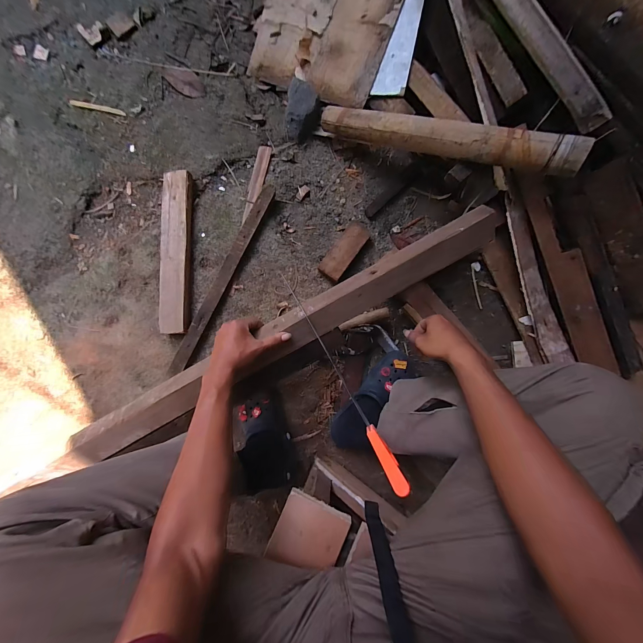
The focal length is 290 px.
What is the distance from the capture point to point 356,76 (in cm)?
70.2

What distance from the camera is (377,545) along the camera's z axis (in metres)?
0.41

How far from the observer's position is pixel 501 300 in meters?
0.71

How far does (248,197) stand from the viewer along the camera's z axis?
2.444 feet

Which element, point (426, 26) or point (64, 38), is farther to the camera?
point (64, 38)

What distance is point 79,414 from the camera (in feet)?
2.34

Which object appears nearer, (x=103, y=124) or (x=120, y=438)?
(x=120, y=438)

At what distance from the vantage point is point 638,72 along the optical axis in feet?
1.64

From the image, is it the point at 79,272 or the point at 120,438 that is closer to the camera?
the point at 120,438

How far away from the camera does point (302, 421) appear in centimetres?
71.7

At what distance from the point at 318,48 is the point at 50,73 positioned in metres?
0.71

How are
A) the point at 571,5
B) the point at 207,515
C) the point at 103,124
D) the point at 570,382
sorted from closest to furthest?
the point at 207,515 → the point at 570,382 → the point at 571,5 → the point at 103,124

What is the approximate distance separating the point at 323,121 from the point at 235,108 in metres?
0.26

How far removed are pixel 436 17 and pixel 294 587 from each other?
3.680 feet

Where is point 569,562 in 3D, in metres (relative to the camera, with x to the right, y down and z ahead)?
(0.209, 0.204, 0.245)

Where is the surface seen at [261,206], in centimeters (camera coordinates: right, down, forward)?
(-14.5, -28.0, 70.6)

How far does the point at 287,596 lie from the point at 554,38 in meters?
1.00

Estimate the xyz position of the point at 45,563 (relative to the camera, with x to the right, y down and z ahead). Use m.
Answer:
(-0.243, 0.214, 0.256)

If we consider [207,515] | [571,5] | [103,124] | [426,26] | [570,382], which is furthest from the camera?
[103,124]

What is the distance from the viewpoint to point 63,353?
2.340 feet

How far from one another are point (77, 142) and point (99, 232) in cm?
23.9

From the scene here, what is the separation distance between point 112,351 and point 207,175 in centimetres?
50.7

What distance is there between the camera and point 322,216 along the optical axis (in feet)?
2.48
